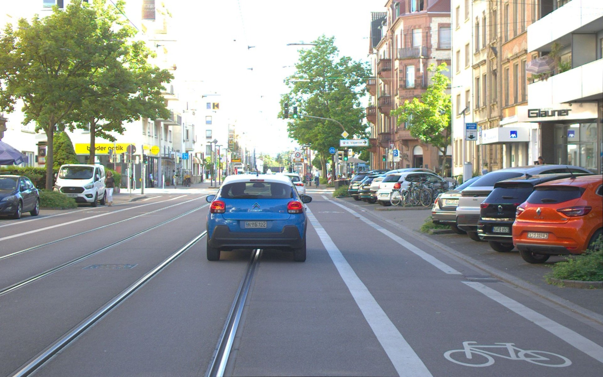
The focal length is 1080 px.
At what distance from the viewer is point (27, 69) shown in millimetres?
45117

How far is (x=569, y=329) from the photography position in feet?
35.3

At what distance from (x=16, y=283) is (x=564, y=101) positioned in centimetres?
3522

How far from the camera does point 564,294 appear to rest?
13.6 metres

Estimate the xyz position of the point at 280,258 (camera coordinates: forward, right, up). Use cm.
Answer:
(1871, -32, -127)

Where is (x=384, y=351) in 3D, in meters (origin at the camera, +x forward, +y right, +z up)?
(9.28, 0.73, -1.42)

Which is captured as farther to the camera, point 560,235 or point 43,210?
point 43,210

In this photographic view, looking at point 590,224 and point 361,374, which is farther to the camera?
point 590,224

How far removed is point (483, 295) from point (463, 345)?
13.6ft

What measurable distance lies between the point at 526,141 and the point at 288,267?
1606 inches

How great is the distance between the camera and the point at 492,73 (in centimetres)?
6568

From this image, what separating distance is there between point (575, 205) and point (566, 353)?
745cm

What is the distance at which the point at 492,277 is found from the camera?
16556mm

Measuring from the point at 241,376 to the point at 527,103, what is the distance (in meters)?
49.4

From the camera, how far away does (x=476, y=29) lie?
7160 centimetres

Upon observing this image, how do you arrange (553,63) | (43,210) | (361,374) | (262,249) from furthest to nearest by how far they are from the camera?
(553,63) → (43,210) → (262,249) → (361,374)

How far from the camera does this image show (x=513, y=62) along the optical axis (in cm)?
5875

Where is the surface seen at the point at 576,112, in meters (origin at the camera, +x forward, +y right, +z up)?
(44.83, 11.52, 3.00)

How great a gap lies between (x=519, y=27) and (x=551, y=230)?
142ft

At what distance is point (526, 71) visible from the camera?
56.8m

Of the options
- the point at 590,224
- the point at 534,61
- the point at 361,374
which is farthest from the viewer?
the point at 534,61

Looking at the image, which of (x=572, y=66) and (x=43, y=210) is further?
(x=572, y=66)

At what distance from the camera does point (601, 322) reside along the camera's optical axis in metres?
11.4
